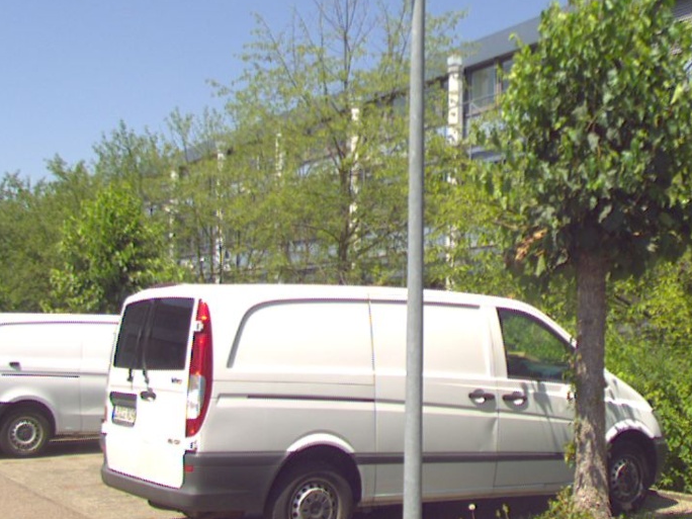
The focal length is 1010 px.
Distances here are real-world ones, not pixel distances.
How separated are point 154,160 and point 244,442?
27.5m

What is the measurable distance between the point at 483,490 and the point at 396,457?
0.93 m

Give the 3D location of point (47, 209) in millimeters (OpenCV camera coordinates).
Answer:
(-12134, -1916, 41519)

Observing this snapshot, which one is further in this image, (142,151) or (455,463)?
(142,151)

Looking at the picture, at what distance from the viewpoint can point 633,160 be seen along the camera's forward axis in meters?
6.09

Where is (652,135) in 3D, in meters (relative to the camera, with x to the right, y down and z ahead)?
(2.02, -0.79, 6.71)

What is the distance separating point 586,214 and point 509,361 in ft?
5.69

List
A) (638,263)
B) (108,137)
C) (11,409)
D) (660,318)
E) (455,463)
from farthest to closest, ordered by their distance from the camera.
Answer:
(108,137)
(11,409)
(660,318)
(455,463)
(638,263)

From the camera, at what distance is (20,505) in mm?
9298

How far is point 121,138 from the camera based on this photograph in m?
36.4

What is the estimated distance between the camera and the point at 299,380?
22.7 ft

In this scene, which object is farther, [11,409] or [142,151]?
[142,151]

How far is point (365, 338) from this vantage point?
731 cm

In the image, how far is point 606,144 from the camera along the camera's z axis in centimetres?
680

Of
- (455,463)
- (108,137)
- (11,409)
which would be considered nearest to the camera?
(455,463)

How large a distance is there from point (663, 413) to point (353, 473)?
149 inches

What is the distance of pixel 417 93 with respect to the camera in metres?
6.23

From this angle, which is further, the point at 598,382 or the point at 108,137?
the point at 108,137

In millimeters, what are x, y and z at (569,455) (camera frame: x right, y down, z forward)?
(1575, 1343, 7015)

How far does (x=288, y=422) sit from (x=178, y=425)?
0.74m

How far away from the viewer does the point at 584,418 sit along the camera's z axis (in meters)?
8.38

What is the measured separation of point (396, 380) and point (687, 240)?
89.9 inches

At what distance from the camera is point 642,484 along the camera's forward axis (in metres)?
8.80
